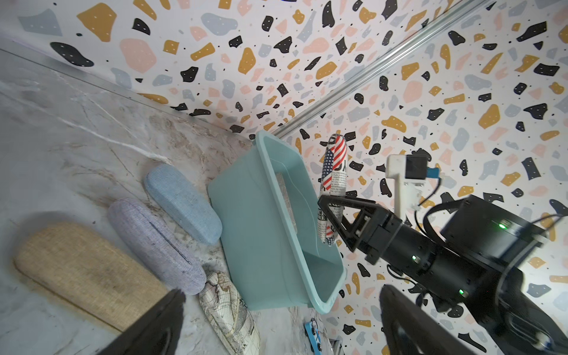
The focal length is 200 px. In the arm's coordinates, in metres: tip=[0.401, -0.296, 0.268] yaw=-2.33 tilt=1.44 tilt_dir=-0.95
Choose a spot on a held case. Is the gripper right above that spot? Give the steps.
Held case: pixel (333, 172)
Spot straight below the gripper: below the picture
Gap right in the picture ≈ 0.107 m
Gap up in the picture ≈ 0.194 m
Picture right, in the arm's axes = (cos(yaw), sin(yaw)) = (cos(-2.33), sin(-2.33)) = (-0.688, -0.725)
Picture up, in the arm's axes = (-sin(yaw), cos(yaw)) = (0.725, -0.688)
Move = gap right · picture right + gap up · picture up = 0.107 · (-0.688, -0.725) + 0.194 · (0.725, -0.688) = (0.067, -0.211) m
Goal = tip + move = (0.401, -0.296) + (0.067, -0.211) = (0.468, -0.507) m
Length of the move = √(0.067² + (-0.211)²) = 0.221 m
Lined up (within 0.02 m)? 0.221 ≥ 0.02, so no
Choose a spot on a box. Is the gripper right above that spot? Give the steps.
Box: pixel (246, 215)
Spot straight below the gripper: below the picture
Gap right in the picture ≈ 0.107 m
Gap up in the picture ≈ 0.209 m
Picture right, in the arm's axes = (cos(yaw), sin(yaw)) = (cos(-2.33), sin(-2.33)) = (-0.688, -0.725)
Picture up, in the arm's axes = (-sin(yaw), cos(yaw)) = (0.725, -0.688)
Move = gap right · picture right + gap up · picture up = 0.107 · (-0.688, -0.725) + 0.209 · (0.725, -0.688) = (0.078, -0.221) m
Goal = tip + move = (0.401, -0.296) + (0.078, -0.221) = (0.479, -0.517) m
Length of the move = √(0.078² + (-0.221)²) = 0.234 m
Lined up (within 0.02 m)? 0.234 ≥ 0.02, so no
